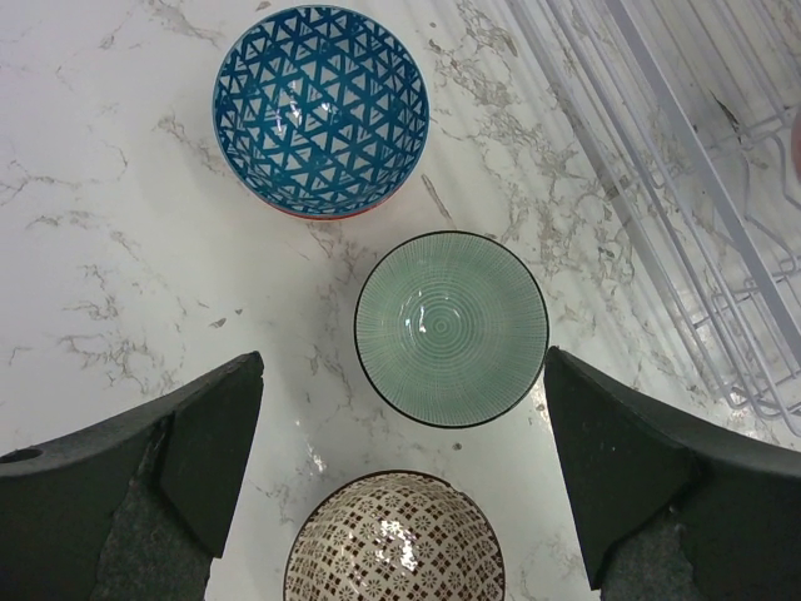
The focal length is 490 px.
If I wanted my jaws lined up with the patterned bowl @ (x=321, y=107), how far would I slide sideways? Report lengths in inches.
left: 2.1 in
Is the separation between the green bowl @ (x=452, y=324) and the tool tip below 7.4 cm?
no
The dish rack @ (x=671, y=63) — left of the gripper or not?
no
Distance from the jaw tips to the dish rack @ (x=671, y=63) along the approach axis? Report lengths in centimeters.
31.1 cm
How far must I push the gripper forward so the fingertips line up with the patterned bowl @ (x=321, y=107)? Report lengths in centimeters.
21.6 cm
